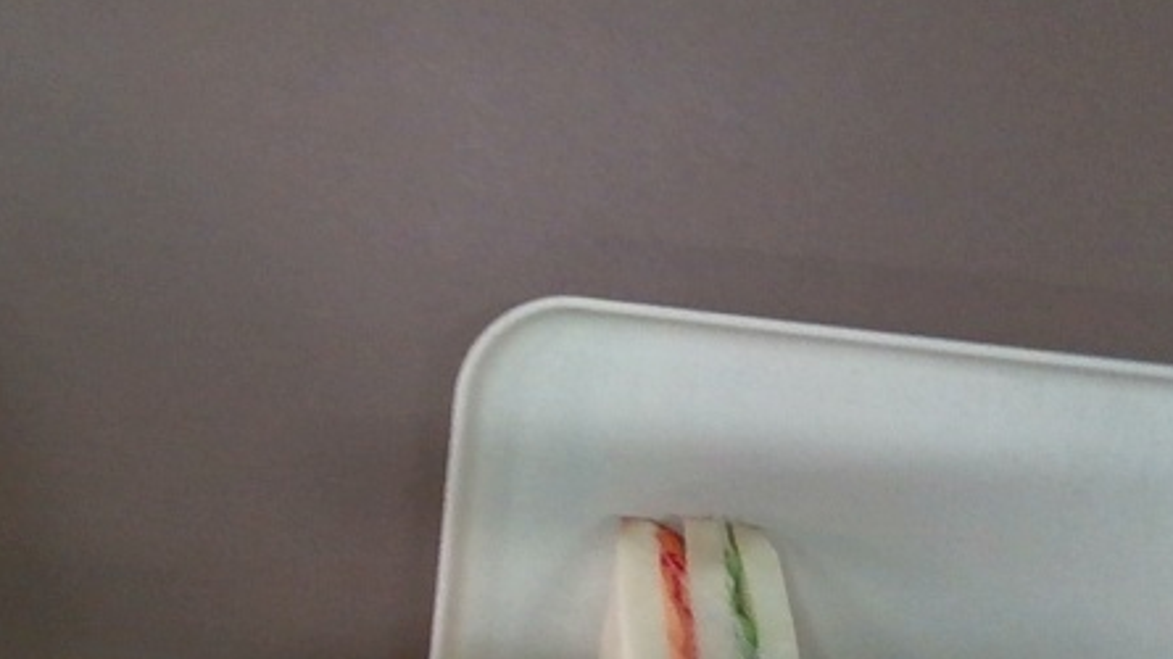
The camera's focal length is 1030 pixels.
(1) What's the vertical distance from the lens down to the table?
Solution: The camera is at 0.316 m.
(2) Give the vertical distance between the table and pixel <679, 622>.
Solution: Its height is 0.027 m.
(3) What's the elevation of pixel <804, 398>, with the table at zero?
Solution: It's 0.000 m up.
